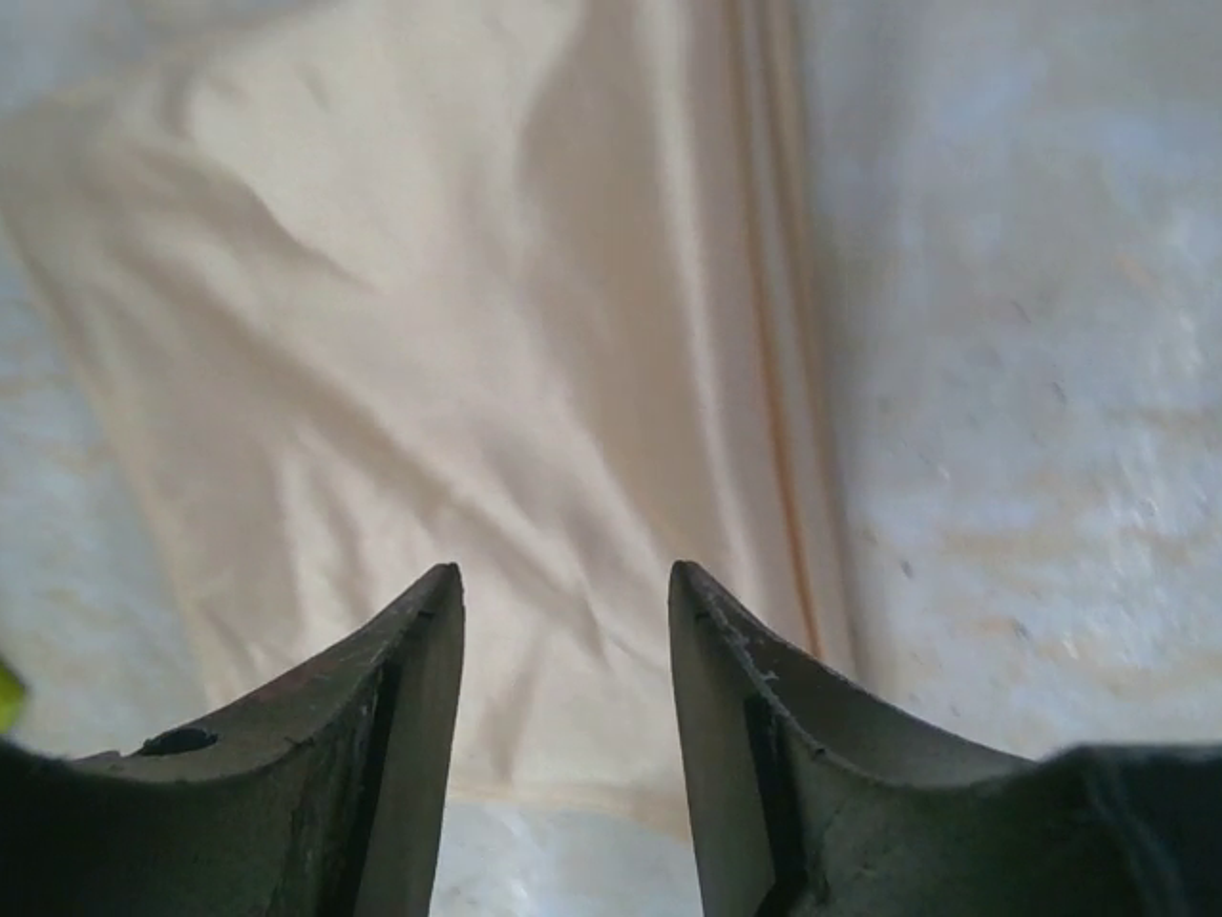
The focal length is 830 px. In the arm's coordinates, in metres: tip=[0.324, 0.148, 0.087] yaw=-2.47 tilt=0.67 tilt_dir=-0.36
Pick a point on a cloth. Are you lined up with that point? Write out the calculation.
Cloth: pixel (405, 230)
Going straight down, the gripper lands at: (680, 463)
Error right in the picture: about -0.080 m
Error up in the picture: about 0.057 m
Picture right, in the arm's axes = (cos(yaw), sin(yaw)) = (cos(-2.47), sin(-2.47)) = (-0.783, -0.622)
Picture up, in the arm's axes = (-sin(yaw), cos(yaw)) = (0.622, -0.783)
Move = error right * picture right + error up * picture up = -0.080 * (-0.783, -0.622) + 0.057 * (0.622, -0.783) = (0.098, 0.005) m
Goal = tip + move = (0.324, 0.148) + (0.098, 0.005) = (0.422, 0.153) m
Length of the move = sqrt(0.098^2 + 0.005^2) = 0.098 m
Lined up (within 0.02 m)? 0.098 >= 0.02, so no
